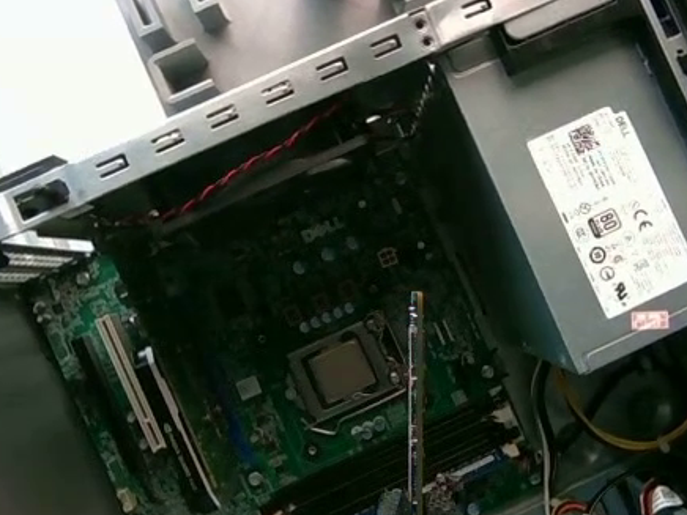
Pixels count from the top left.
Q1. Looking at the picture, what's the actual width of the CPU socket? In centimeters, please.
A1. Roughly 6.0cm

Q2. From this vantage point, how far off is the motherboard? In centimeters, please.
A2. Roughly 38.2cm

